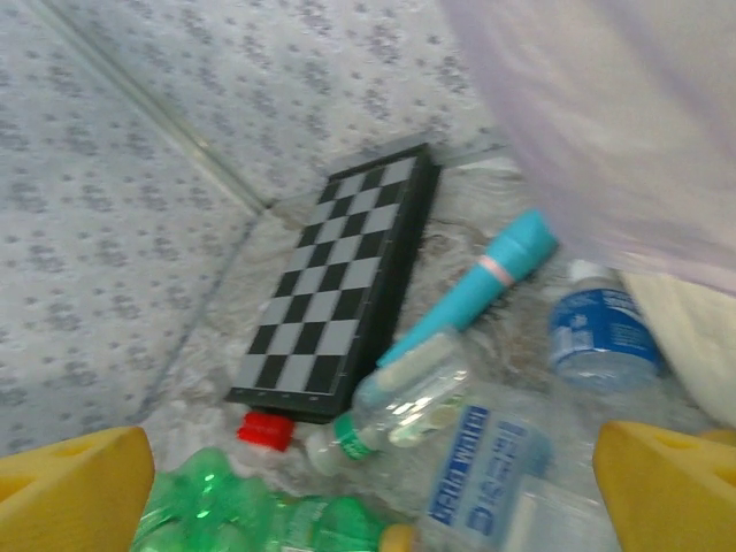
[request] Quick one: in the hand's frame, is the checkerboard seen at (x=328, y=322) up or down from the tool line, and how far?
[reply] 17.5 cm down.
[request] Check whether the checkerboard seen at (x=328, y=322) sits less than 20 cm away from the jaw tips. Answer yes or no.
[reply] No.
